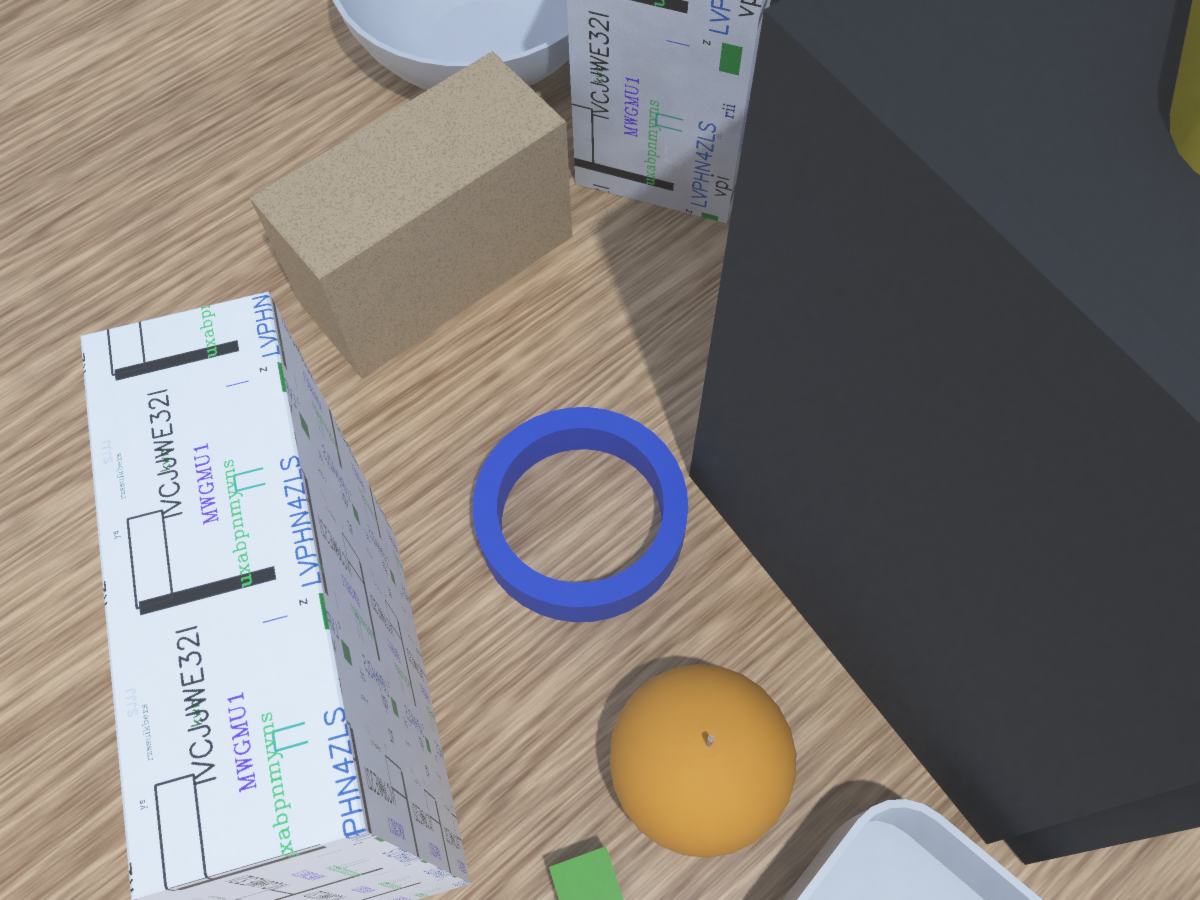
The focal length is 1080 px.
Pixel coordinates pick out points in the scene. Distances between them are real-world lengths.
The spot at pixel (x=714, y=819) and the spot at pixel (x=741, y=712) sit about 40 mm from each other.
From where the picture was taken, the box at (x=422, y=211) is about 480 mm away.
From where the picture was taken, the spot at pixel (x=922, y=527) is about 343 mm away.
